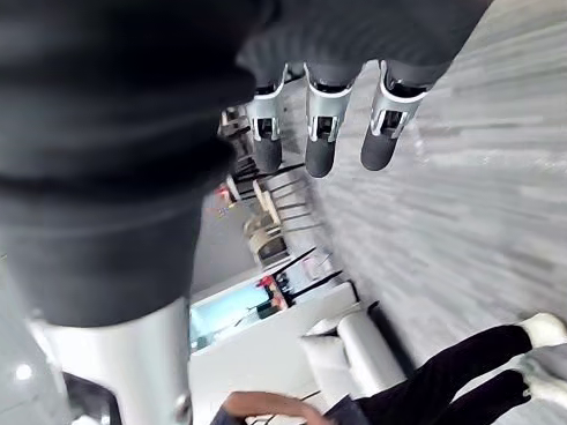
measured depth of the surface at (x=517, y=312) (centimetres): 109
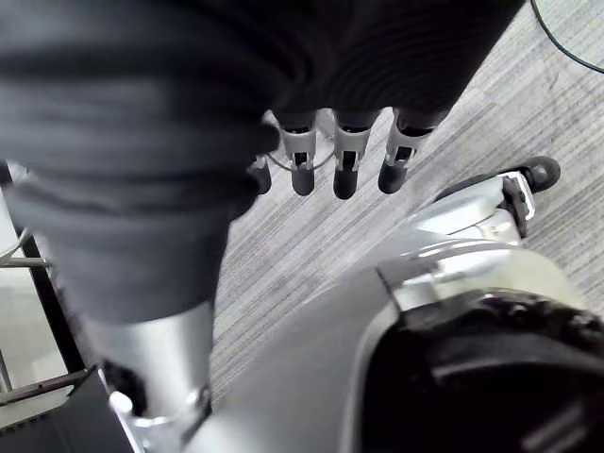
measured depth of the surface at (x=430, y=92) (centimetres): 8
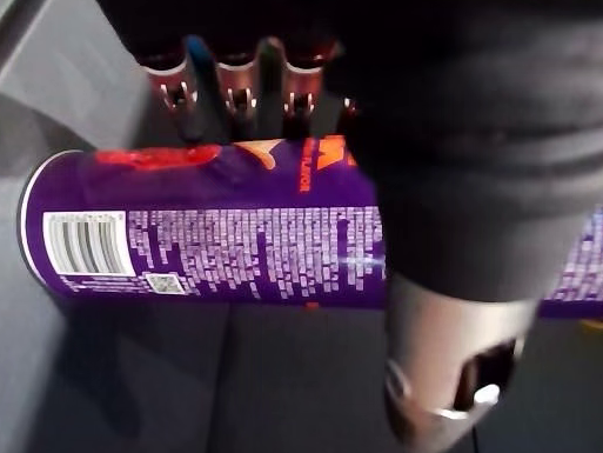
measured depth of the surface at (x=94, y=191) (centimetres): 13
